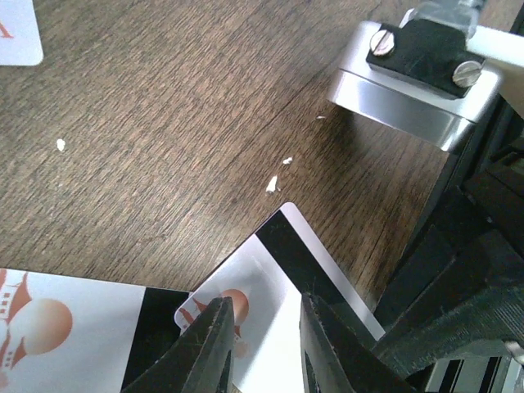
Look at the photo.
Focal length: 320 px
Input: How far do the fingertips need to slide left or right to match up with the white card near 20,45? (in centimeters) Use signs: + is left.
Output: 6.0
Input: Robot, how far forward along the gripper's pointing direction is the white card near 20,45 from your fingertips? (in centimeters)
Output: 1.5
